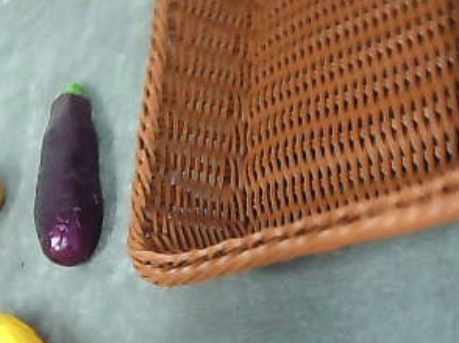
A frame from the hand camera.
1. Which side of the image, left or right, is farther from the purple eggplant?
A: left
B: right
B
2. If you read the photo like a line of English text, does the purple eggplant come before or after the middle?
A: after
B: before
B
